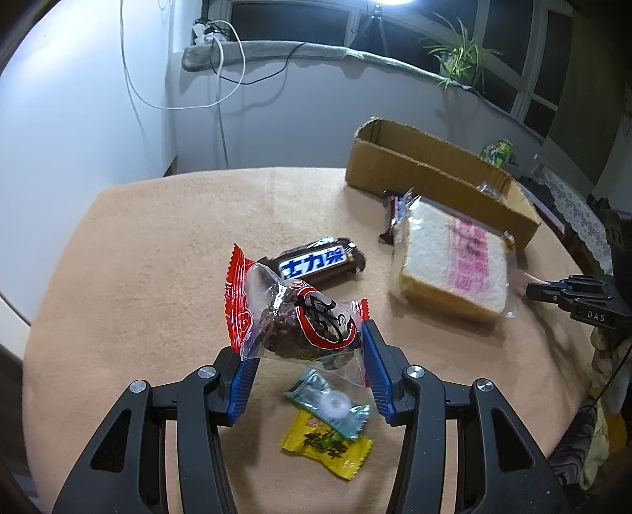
[request] In terms of distance to the camera, which is greater: point (117, 199) or the tabletop at pixel (158, 245)?
[reply] point (117, 199)
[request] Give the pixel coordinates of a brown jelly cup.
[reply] not in this picture
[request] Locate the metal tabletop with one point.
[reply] not found
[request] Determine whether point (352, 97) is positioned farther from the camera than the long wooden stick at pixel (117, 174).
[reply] long wooden stick not found
